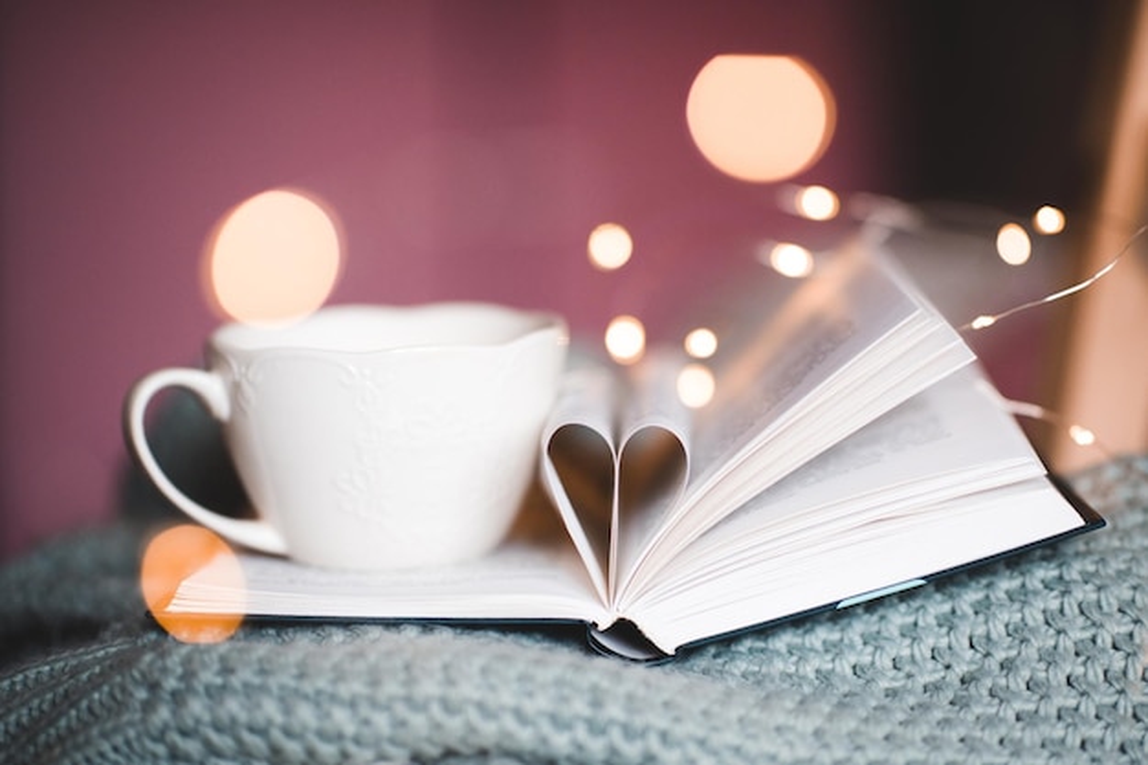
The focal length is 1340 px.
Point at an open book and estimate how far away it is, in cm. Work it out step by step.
Location: (734, 483)
Opposite edges: (169, 608), (998, 410)
Apparent size = sqrt((998 - 169)**2 + (608 - 410)**2) = 852 px
Actual size ~ 24.0 cm
Distance from the camera = focal length * actual size / apparent size = 1340 * 24.0 / 852 = 37.7 cm
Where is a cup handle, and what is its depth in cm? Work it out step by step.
Location: (164, 483)
Opposite edges: (147, 375), (255, 549)
Apparent size = sqrt((255 - 147)**2 + (549 - 375)**2) = 205 px
Actual size ~ 6.1 cm
Distance from the camera = focal length * actual size / apparent size = 1340 * 6.1 / 205 = 39.9 cm
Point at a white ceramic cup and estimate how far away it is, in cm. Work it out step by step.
Location: (375, 428)
Opposite edges: (136, 454), (547, 410)
Apparent size = sqrt((547 - 136)**2 + (454 - 410)**2) = 413 px
Actual size ~ 12.1 cm
Distance from the camera = focal length * actual size / apparent size = 1340 * 12.1 / 413 = 39.3 cm
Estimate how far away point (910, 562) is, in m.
0.37
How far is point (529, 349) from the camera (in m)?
0.40
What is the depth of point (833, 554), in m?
0.37
